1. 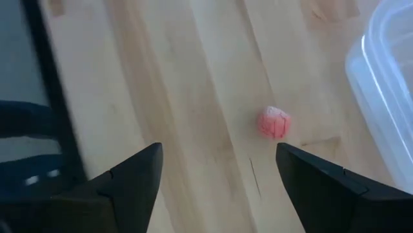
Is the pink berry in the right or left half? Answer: right
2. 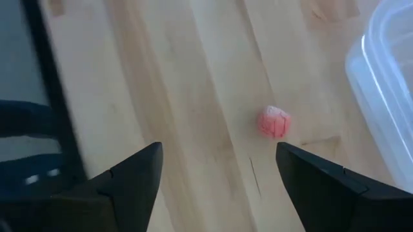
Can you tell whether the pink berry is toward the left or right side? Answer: right
